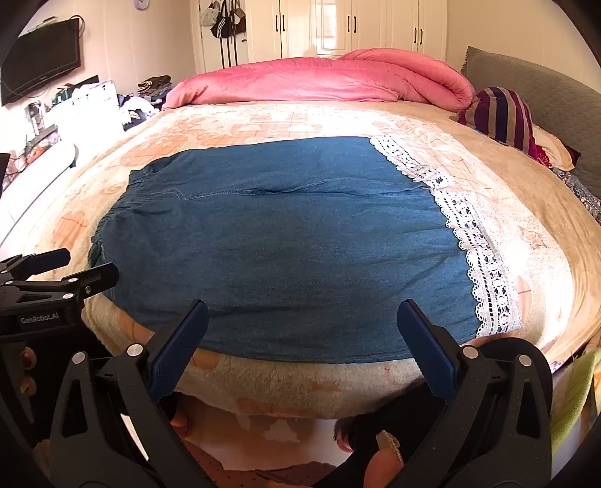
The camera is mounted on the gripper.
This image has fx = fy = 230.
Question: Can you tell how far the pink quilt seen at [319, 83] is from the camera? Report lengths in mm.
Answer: about 761 millimetres

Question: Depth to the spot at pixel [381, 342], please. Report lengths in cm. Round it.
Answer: about 15 centimetres

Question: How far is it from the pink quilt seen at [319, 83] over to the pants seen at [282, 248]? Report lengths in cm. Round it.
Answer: about 84 centimetres

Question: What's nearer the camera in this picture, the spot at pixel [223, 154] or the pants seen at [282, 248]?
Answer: the pants seen at [282, 248]

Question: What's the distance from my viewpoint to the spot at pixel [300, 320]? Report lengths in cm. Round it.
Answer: about 17 centimetres

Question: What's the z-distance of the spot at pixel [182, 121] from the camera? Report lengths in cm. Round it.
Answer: about 64 centimetres

